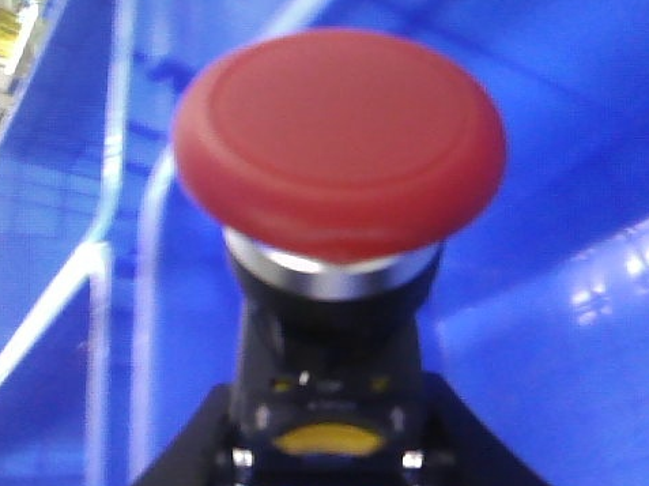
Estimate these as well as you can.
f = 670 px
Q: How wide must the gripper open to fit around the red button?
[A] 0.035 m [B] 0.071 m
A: [A] 0.035 m
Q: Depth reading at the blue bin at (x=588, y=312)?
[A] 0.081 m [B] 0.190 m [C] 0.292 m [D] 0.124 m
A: [C] 0.292 m
